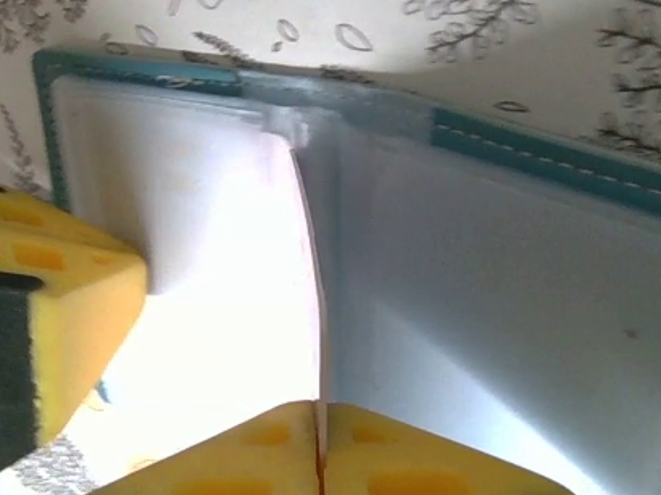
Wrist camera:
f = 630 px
The photo places the point at 624,253 at a depth of 4 in.
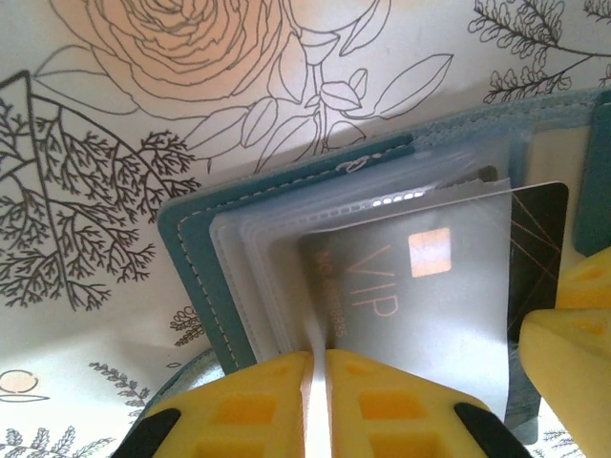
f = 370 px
The photo places the point at 488,255 at a depth of 3 in.
